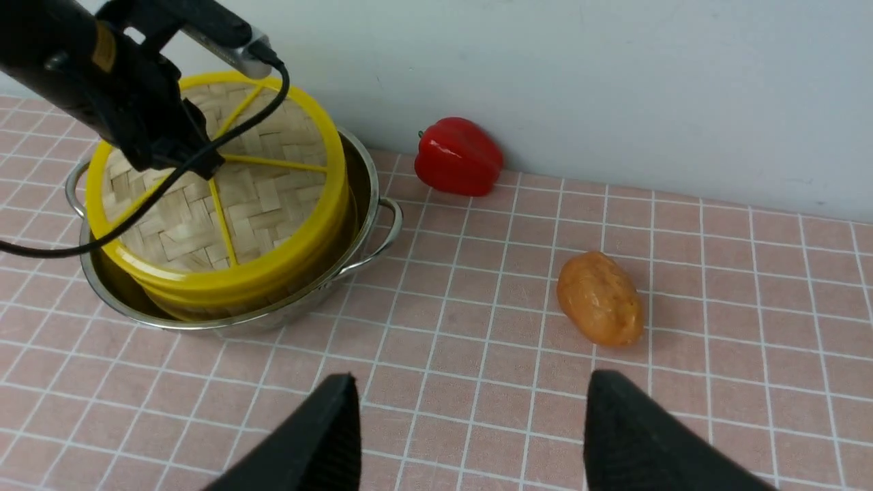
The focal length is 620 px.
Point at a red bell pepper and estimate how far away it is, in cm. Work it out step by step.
Location: (457, 157)
Edge pixels: (418, 147), (504, 165)
Apparent size = √((504 − 418)² + (165 − 147)²) = 88 px
True size ≈ 9.4 cm
Depth = focal length × true size / apparent size = 620 × 9.4 / 88 = 66.2 cm
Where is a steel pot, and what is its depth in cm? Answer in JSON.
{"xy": [361, 177], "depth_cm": 62.2}
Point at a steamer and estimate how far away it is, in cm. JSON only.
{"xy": [226, 296], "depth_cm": 52.9}
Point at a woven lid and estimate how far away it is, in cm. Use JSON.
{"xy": [232, 204], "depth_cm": 55.9}
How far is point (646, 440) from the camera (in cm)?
8.8
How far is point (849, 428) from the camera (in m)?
0.50
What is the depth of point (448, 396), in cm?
54.1
